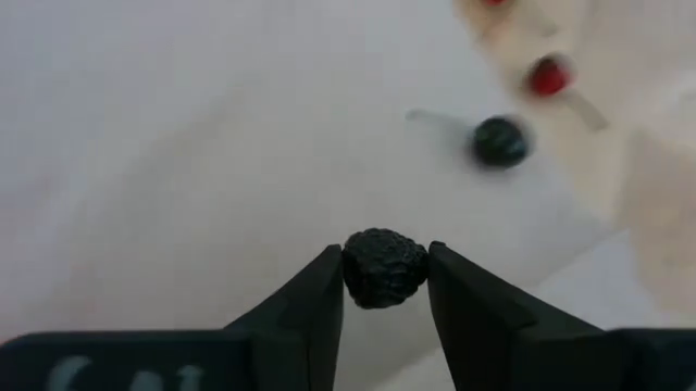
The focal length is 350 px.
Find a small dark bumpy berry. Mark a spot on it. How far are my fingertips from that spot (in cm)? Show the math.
Where the fingertips would meet: pixel (384, 260), depth ≈ 11.0 cm
Small dark bumpy berry: pixel (385, 260), depth ≈ 10.0 cm
Ahead = object depth - fingertip depth = 10.0 - 11.0 = -1.0 cm
Right of the fingertips ≈ -0.1 cm
Down from the fingertips ≈ -0.2 cm
Straight-line distance = √(ahead² + right² + down²) = √((-1.0)² + (-0.1)² + (-0.2)²) = 1.0 cm
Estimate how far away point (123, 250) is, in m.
0.125
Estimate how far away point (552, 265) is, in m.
0.155
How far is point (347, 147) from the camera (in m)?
0.158
